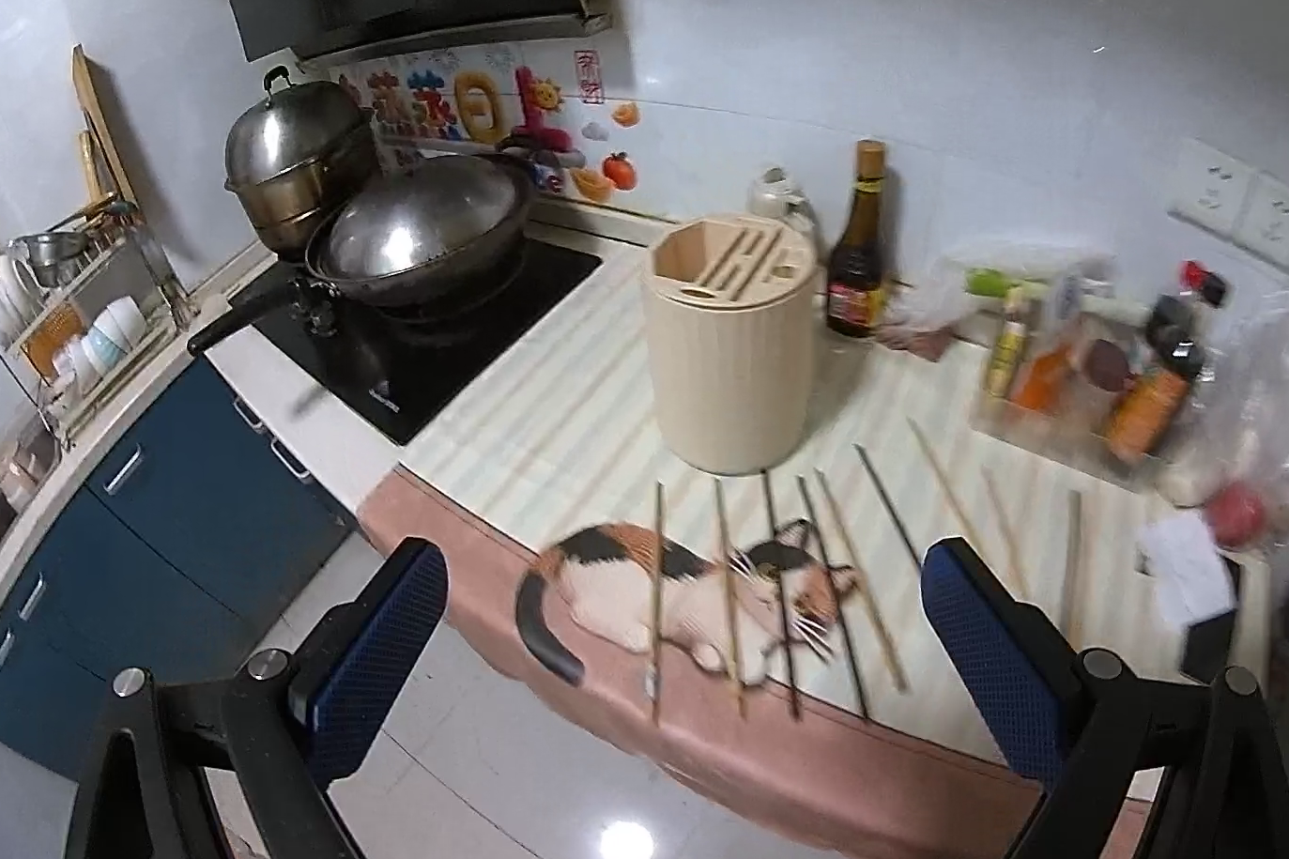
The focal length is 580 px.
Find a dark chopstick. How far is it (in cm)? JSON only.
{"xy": [794, 698], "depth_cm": 40.7}
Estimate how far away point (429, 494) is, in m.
0.57
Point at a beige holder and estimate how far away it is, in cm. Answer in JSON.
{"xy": [726, 283], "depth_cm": 45.6}
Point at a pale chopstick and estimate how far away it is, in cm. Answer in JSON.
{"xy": [726, 550], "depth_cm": 51.2}
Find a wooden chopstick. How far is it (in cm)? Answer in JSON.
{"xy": [862, 580], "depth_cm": 47.6}
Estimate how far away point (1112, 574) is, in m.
0.44
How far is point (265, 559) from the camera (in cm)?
112.7
